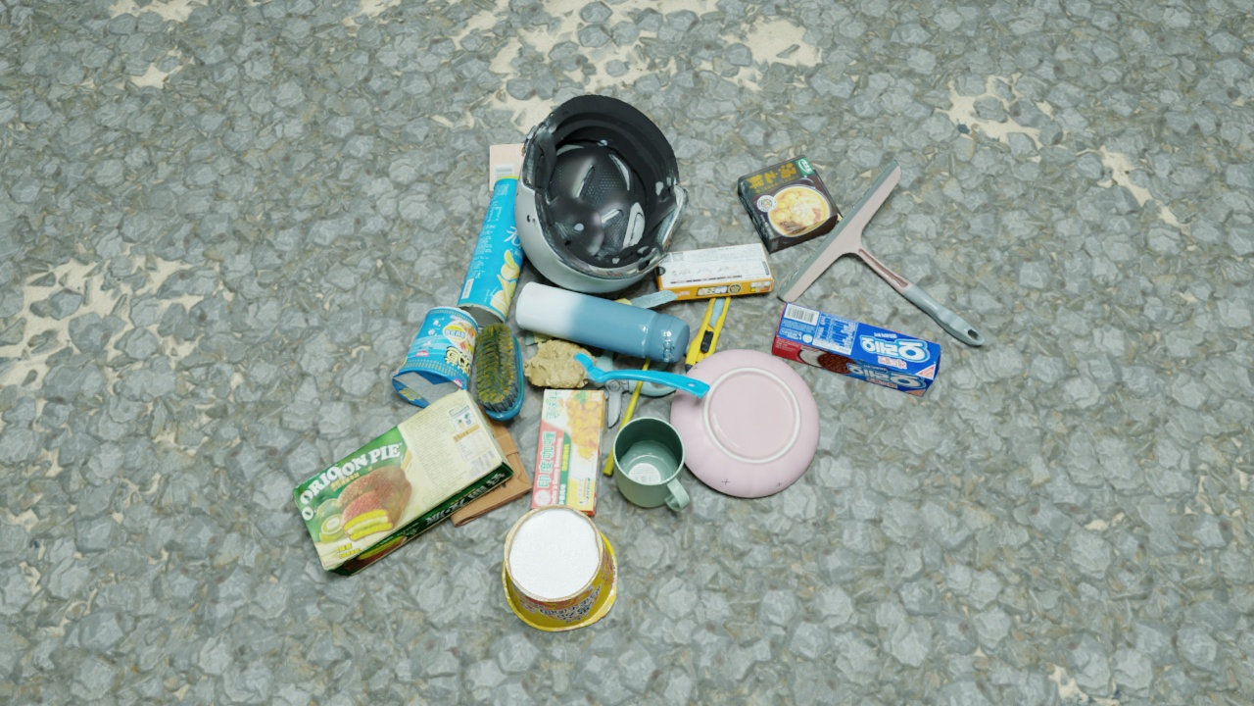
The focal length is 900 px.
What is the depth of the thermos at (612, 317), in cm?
114.7
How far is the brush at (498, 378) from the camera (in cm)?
114.1
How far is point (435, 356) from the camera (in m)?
1.103
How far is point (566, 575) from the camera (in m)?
0.969
